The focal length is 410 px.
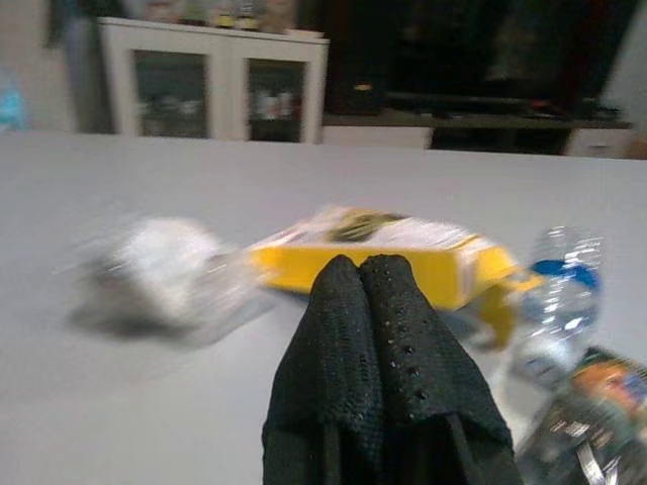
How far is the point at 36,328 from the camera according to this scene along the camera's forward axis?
25.0 cm

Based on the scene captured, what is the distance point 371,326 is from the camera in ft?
0.230

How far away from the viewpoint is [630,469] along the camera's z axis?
172 millimetres

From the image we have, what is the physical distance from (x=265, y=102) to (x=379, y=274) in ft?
4.397

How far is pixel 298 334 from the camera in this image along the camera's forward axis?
70 mm

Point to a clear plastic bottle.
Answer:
(561, 298)

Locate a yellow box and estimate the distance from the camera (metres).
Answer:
(435, 273), 0.230 metres

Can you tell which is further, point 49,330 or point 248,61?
point 248,61

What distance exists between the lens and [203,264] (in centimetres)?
27.1

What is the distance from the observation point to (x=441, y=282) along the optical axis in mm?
227

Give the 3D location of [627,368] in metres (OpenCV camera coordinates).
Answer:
(0.156, 0.066, 0.211)

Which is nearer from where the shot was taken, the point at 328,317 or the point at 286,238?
the point at 328,317

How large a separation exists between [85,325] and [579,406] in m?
0.282

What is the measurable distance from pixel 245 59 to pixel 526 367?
1228 mm

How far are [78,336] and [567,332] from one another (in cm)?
30.0

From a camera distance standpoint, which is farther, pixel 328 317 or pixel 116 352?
pixel 116 352

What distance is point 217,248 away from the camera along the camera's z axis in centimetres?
28.9

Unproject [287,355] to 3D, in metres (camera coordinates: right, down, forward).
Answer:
(-0.007, 0.019, 0.070)

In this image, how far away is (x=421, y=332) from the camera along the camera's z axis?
0.220 ft
